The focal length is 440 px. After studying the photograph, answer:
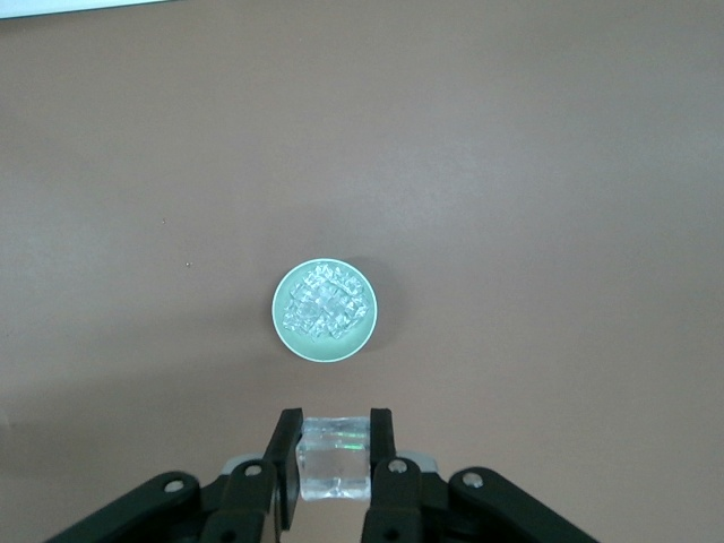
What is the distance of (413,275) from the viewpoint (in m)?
0.610

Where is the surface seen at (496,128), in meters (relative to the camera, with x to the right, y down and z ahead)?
(0.180, -0.198, 0.597)

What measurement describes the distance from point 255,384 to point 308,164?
31.6cm

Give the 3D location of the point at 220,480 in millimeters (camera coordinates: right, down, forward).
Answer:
(-39, 56, 119)

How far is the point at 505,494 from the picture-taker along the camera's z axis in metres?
0.102

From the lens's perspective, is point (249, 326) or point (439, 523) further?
point (249, 326)

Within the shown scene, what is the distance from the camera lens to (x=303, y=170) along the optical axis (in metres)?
0.598

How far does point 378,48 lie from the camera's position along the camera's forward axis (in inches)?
23.10

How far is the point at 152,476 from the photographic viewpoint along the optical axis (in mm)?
629

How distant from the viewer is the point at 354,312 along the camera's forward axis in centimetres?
58.5

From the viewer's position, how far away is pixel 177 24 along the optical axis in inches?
22.90

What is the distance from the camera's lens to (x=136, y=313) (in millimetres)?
611

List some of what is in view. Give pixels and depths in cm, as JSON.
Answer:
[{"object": "cube", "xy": [336, 458], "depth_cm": 14.0}]

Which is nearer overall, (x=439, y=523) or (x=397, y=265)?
(x=439, y=523)

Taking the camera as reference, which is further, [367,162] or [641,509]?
[641,509]

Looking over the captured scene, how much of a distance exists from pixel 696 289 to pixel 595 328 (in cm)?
15.4

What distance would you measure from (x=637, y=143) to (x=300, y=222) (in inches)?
18.84

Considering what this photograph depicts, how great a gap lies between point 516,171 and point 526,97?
100mm
